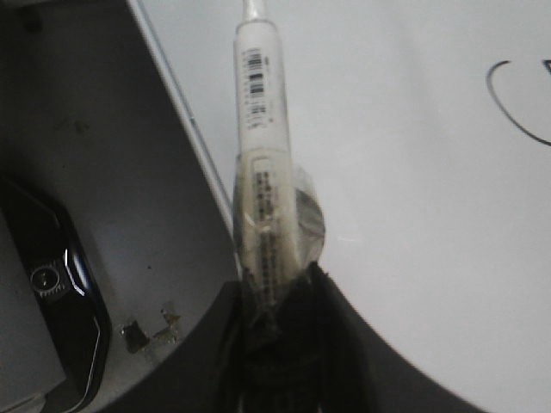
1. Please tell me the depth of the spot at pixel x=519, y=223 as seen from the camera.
approximately 11.0 inches
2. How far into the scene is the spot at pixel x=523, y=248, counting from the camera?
approximately 11.0 inches
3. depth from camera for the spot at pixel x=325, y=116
approximately 13.8 inches
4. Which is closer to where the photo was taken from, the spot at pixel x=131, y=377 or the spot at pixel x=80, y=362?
the spot at pixel x=80, y=362
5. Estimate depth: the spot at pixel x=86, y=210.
approximately 40.9 inches
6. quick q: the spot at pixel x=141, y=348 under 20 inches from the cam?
no
